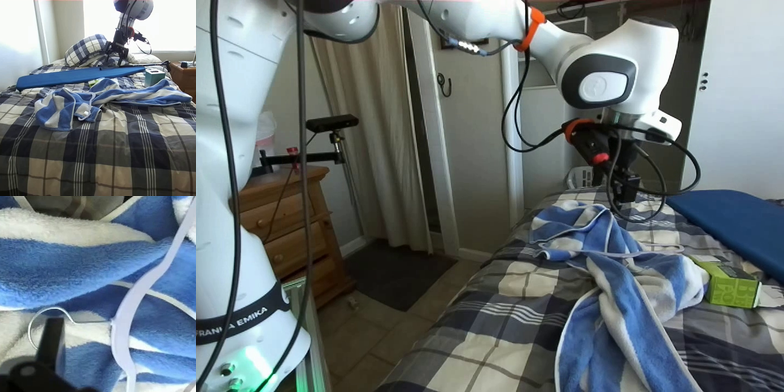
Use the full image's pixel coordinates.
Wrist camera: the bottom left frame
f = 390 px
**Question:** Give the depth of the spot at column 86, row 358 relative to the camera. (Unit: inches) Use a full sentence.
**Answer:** Looking through the camera, the spot at column 86, row 358 is about 16.3in away.

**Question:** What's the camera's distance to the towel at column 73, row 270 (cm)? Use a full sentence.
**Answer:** The depth of the towel at column 73, row 270 is 34.3cm.

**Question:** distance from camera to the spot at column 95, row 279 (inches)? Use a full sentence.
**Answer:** The spot at column 95, row 279 appears at a camera distance of 13.8in.

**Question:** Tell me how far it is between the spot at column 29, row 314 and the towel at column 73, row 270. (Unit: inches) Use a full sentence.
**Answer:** The vector from the spot at column 29, row 314 to the towel at column 73, row 270 has a length of 2.5in.

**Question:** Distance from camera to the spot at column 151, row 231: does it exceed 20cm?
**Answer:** yep

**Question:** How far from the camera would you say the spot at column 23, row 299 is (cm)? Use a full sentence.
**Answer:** The distance between the lens and the spot at column 23, row 299 is 32.4cm.

